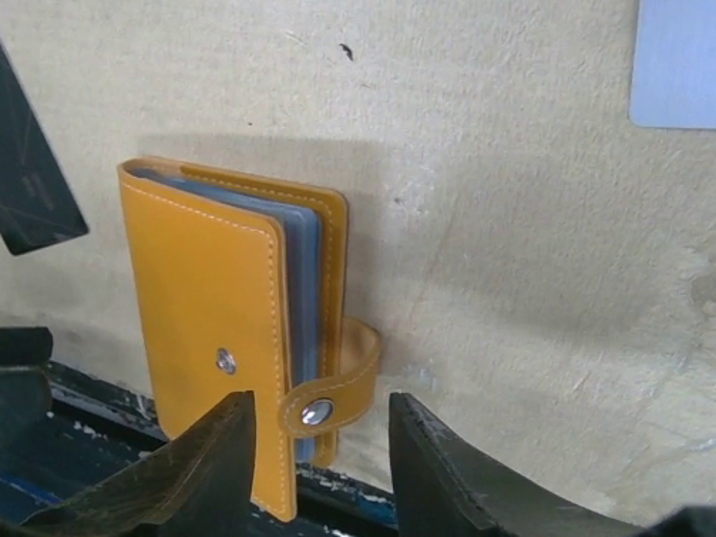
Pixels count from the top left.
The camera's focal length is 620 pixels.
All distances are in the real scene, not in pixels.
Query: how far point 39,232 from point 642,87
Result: It comes to 21.7 cm.
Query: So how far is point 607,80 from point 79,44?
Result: About 15.8 cm, straight-line.
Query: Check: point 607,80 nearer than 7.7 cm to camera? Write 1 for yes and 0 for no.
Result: 0
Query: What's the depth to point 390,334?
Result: 19.2 cm from the camera.
